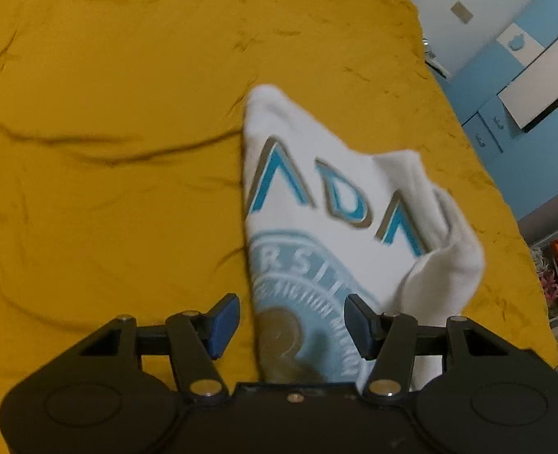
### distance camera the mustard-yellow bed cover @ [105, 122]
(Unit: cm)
around 22.7 cm

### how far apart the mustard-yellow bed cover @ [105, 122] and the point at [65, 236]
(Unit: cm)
around 11.1 cm

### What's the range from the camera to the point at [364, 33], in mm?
around 759 mm

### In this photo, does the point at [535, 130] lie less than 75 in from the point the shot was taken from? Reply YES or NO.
YES

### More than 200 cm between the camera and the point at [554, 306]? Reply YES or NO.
NO

